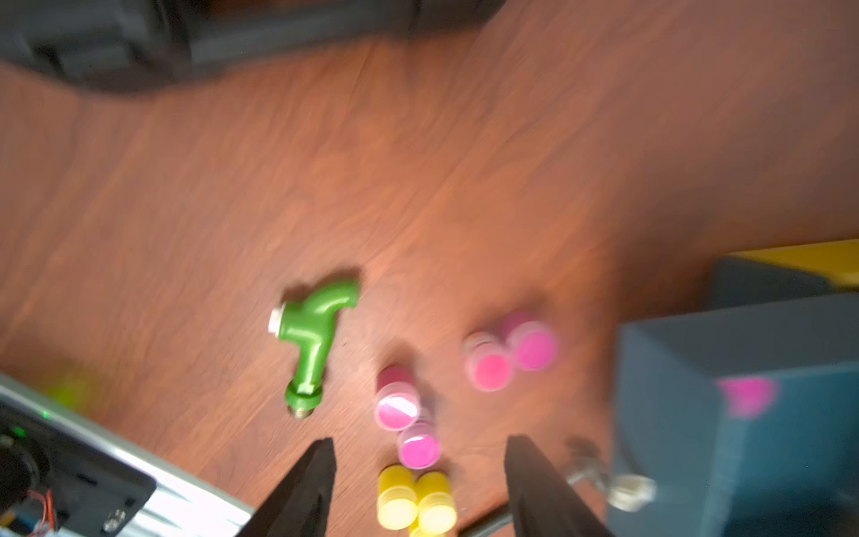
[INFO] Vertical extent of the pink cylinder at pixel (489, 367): 3.4 cm
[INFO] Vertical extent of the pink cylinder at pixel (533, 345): 3.4 cm
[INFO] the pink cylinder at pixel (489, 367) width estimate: 3.4 cm
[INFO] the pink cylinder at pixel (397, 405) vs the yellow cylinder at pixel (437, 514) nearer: the pink cylinder
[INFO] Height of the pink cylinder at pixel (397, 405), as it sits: 3.5 cm
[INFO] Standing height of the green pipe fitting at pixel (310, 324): 2.5 cm
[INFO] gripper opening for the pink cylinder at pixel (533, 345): 3.3 cm
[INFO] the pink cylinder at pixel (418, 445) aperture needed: 3.4 cm
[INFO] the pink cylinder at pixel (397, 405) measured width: 3.3 cm
